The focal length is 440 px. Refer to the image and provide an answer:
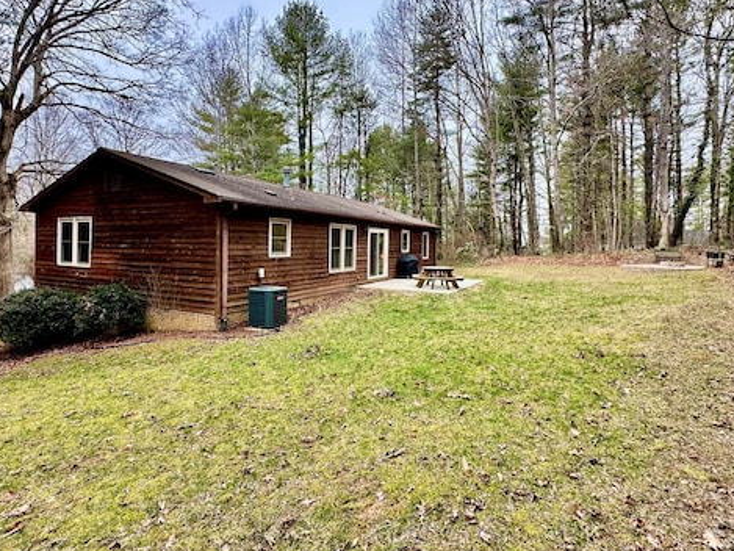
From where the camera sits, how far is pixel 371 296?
37.9 feet

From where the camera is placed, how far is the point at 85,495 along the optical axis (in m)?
3.59

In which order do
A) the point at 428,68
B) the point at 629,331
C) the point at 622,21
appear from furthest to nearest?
the point at 428,68 > the point at 622,21 > the point at 629,331

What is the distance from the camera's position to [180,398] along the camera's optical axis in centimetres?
533

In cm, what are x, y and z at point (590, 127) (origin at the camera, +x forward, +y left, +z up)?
(2027, -1046, 699)

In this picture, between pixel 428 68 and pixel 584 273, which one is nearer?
pixel 584 273

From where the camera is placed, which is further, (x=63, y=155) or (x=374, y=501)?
(x=63, y=155)

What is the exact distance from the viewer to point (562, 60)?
62.1ft

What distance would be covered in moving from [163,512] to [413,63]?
73.2 feet

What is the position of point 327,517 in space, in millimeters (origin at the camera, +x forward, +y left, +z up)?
(3208, 276, -1672)

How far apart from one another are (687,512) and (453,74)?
21.8 metres

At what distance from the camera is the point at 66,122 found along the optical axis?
1935cm

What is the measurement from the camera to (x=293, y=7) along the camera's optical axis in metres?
19.7

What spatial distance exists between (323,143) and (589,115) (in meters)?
12.9

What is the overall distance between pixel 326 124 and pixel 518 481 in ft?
71.5

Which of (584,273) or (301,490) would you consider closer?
(301,490)

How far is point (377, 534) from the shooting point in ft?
9.94

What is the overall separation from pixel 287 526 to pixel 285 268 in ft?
24.8

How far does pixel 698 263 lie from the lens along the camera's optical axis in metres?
14.6

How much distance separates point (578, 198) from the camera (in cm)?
2243

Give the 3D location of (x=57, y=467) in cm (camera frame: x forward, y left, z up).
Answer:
(400, 273, -167)

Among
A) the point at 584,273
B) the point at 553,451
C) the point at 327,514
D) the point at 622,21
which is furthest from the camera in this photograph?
the point at 622,21

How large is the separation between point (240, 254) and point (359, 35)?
1877 centimetres
